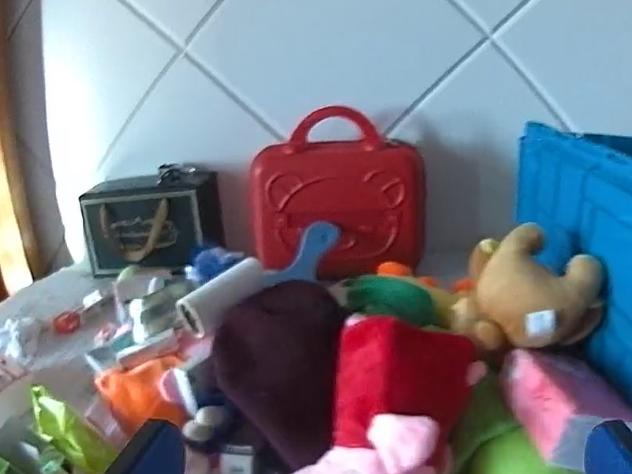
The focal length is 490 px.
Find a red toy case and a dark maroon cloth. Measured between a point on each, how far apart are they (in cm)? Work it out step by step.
Red toy case: pixel (337, 196), depth ≈ 79.0 cm
Dark maroon cloth: pixel (278, 366), depth ≈ 43.5 cm
Offset across the image ≈ 21.8 cm
Depth offset = 79.0 − 43.5 = 35.5 cm
Distance = √(offset across the image² + depth offset²) = √(21.8² + 35.5²) = 41.7 cm
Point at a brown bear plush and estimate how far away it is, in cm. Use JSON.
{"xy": [530, 295], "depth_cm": 38.1}
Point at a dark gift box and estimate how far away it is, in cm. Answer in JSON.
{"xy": [151, 220], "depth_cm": 85.3}
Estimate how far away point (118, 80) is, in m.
0.844
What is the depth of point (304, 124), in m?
0.788
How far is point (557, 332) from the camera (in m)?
0.384
